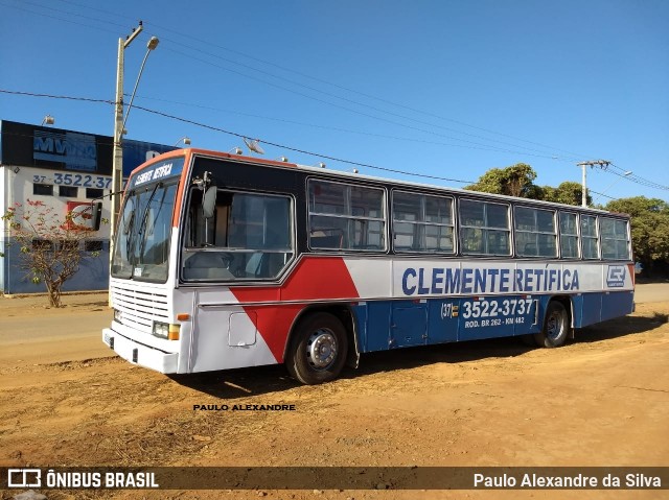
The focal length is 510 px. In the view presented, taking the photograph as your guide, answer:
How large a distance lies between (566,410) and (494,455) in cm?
181

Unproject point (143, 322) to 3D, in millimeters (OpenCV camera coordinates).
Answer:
(-2334, 882, 6234)

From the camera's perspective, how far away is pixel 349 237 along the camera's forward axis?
7.45 meters

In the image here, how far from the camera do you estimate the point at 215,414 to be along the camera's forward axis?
567 centimetres

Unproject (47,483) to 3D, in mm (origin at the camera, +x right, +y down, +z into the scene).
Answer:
(-2196, 1792, 3900)

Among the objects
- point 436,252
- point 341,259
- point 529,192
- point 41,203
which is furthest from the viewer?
point 529,192

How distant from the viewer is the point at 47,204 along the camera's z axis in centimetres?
2352

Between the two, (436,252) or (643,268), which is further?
(643,268)

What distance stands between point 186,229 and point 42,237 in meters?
19.1

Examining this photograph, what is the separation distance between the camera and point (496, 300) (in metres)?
9.63

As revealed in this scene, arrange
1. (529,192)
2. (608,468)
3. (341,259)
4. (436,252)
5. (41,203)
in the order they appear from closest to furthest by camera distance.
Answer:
(608,468)
(341,259)
(436,252)
(41,203)
(529,192)

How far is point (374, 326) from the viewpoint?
25.0ft

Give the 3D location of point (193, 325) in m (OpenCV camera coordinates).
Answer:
(-1.61, 0.86, 5.83)

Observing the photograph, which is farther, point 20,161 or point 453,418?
point 20,161

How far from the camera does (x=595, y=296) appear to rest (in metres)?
12.3

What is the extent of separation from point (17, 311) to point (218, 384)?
12813mm

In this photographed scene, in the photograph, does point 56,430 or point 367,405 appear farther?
point 367,405

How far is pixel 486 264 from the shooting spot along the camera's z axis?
31.0ft

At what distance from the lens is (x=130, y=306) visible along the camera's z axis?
6621 mm

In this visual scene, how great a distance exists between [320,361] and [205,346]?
1780mm

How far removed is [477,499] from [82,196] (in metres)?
25.0

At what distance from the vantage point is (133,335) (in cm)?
645

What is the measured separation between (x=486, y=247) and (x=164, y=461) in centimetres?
699
